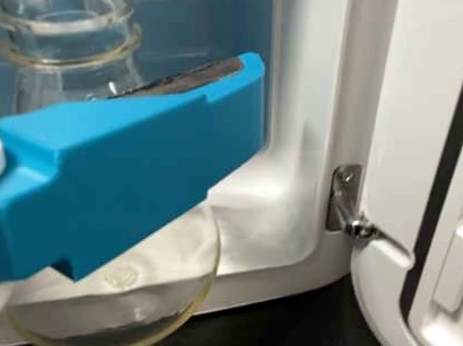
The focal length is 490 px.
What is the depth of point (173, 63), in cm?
36.6
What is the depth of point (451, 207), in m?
0.154
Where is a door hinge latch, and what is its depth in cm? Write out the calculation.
Location: (347, 218)
Endpoints: (337, 168), (355, 239)
Size in pixels = √((355 − 337)² + (239 − 168)²) = 73 px
Actual size ≈ 2.8 cm
Distance from the camera = focal length × actual size ÷ size in pixels = 490 × 2.8 ÷ 73 = 18.8 cm
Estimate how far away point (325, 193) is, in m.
0.201
